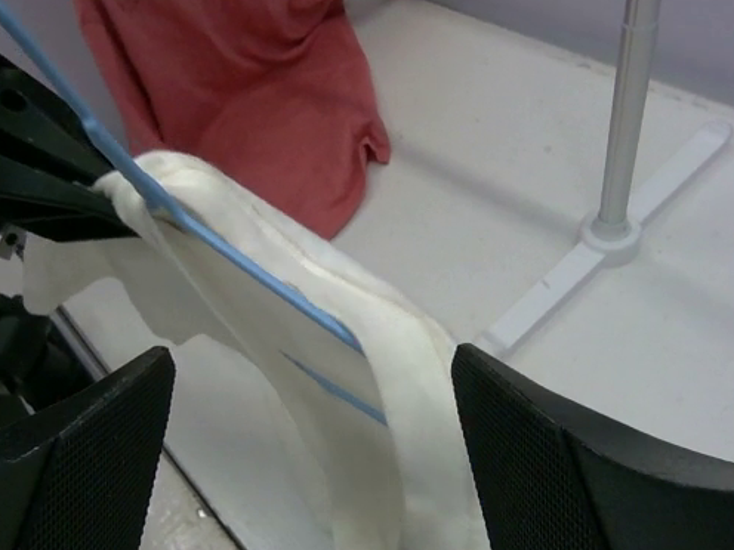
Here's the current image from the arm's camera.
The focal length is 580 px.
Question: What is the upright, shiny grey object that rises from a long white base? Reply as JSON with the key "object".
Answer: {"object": "metal pole"}

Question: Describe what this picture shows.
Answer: A robot's gripper is close to a piece of white fabric with a thin blue bar running through it, with a red cloth and a metal pole on a white base on the pale surface behind.

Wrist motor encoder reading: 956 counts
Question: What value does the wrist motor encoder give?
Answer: 956 counts

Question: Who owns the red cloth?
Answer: I can't tell who owns it from the photo.

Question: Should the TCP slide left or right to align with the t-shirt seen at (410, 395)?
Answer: right

